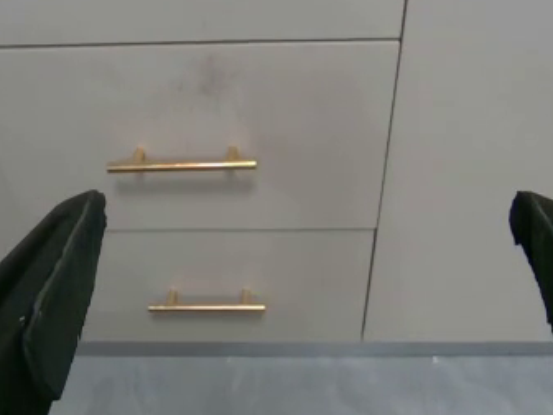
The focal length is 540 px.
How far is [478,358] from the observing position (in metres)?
0.766

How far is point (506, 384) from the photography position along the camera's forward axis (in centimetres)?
73.2

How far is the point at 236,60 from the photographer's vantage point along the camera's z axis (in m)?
0.466

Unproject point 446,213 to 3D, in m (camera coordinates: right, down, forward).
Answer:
(0.189, 0.007, 0.596)

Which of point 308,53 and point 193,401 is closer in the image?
point 308,53

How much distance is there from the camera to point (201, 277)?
68.0 centimetres

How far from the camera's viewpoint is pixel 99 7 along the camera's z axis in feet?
1.426

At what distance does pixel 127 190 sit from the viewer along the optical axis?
576mm

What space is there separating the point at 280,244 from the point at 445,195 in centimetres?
19.3

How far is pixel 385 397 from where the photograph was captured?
737 millimetres

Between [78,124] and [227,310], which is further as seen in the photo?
[227,310]

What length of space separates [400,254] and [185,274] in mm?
268

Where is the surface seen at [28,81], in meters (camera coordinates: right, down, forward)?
(-0.224, -0.114, 0.484)

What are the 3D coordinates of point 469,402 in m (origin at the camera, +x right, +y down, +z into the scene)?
(0.263, 0.266, 0.725)

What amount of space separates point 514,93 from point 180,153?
1.050 ft

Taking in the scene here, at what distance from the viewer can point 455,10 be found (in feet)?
1.424

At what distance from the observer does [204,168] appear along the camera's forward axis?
533 mm

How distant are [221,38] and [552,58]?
284 millimetres

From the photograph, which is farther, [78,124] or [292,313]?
[292,313]

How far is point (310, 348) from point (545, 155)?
41.7 cm

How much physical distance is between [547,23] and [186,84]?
308 mm
